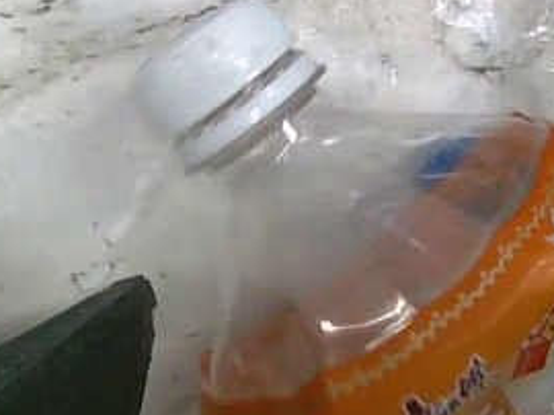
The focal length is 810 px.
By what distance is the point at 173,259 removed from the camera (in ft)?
0.623

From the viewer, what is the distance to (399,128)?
0.650 ft

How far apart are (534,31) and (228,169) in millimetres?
88

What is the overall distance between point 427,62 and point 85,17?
81 millimetres

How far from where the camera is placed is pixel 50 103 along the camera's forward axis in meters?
0.184

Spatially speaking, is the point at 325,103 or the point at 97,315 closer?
the point at 97,315

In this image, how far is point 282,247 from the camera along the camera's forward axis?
189 millimetres

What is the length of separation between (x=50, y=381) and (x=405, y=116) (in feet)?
0.380

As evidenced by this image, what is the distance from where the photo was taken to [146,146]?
0.617 ft

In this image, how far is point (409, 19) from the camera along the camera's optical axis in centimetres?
19.8

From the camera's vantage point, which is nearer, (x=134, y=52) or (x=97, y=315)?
(x=97, y=315)

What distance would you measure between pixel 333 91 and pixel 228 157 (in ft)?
0.098

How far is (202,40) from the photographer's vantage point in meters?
0.188

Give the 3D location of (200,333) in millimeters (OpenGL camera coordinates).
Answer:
(-17, -29, -192)

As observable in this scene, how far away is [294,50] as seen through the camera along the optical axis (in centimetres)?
19.3

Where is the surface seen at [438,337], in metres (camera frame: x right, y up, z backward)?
(0.026, -0.021, -0.129)

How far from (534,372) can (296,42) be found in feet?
0.319

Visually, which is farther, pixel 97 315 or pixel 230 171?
pixel 230 171

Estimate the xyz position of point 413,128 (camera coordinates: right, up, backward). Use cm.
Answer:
(3.4, 2.0, -19.9)

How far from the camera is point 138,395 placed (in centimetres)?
14.8

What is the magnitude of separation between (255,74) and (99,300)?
0.243 ft
